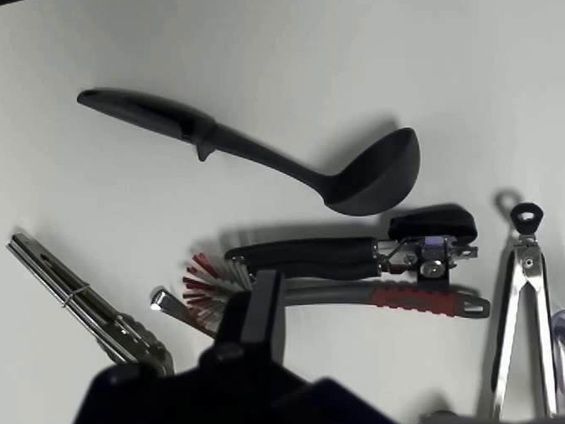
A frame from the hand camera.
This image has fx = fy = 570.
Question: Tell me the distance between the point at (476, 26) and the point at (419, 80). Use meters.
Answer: 0.061 m.

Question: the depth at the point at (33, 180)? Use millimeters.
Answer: 574 mm.

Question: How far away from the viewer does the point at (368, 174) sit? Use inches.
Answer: 16.9 in.

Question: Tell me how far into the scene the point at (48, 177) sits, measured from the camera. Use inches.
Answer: 22.4 in.

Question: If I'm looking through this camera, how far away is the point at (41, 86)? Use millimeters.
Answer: 560 mm.

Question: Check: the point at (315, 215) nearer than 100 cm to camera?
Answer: Yes.

